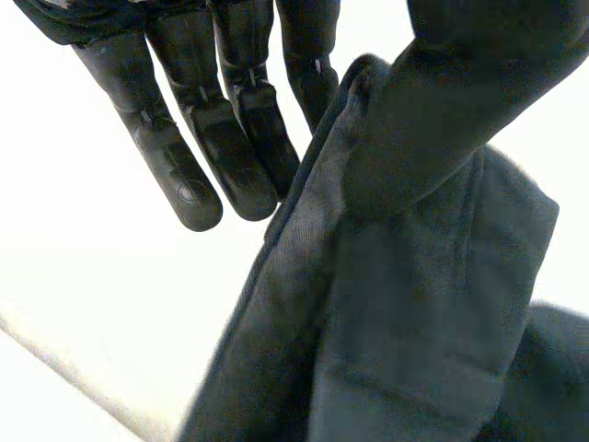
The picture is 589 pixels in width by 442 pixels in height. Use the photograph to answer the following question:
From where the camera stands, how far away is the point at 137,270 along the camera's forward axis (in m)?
0.437

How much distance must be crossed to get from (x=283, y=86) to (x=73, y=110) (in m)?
0.265

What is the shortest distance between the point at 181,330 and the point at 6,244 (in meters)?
0.236

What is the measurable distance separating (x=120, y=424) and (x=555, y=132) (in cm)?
65.5

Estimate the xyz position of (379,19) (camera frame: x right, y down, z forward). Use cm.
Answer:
(11.0, -26.9, 47.1)

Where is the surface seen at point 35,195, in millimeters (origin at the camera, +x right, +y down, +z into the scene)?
(-319, -35, 439)

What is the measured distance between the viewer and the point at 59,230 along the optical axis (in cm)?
43.7

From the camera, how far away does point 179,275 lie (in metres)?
0.439

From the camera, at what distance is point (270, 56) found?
1.507ft

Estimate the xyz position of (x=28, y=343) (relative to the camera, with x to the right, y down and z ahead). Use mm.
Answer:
(-317, 142, 425)

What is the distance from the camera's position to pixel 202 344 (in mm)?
435

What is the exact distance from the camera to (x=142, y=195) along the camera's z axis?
1.455 feet

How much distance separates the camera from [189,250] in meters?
0.441

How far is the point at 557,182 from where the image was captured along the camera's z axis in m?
0.418

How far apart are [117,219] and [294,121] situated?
0.821 feet

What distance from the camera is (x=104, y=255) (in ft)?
1.434

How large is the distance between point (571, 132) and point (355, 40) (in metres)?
0.308

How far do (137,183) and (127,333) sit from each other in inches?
7.19
